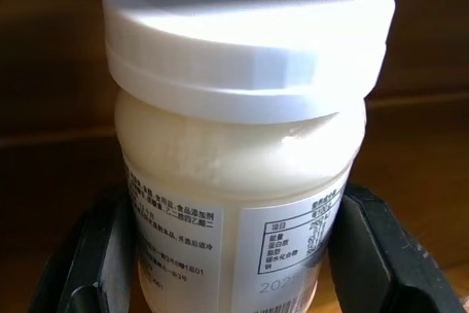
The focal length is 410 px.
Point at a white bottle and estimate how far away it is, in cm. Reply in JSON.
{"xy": [246, 57], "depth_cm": 5.8}
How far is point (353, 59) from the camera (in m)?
0.063
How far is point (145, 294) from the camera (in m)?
0.110
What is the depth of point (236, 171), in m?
0.068
